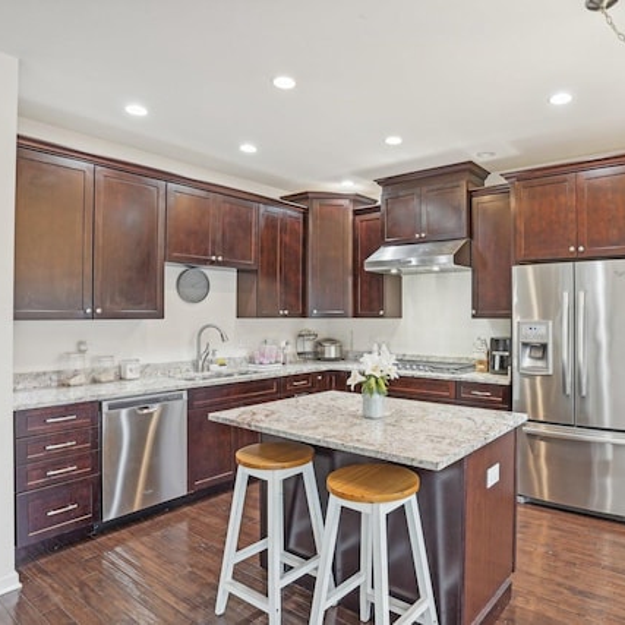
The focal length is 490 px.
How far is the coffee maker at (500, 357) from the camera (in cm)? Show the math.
Endpoints: (500, 336), (498, 374)
Real size ~ 32.7 cm
Apparent size = sqrt((500 - 498)**2 + (374 - 336)**2) = 38 px
Distance from the camera = focal length * real size / apparent size = 490 * 32.7 / 38 = 421.7 cm
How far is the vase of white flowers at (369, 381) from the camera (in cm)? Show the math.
Endpoints: (385, 345), (362, 413)
Real size ~ 36.5 cm
Apparent size = sqrt((385 - 362)**2 + (413 - 345)**2) = 72 px
Distance from the camera = focal length * real size / apparent size = 490 * 36.5 / 72 = 248.4 cm
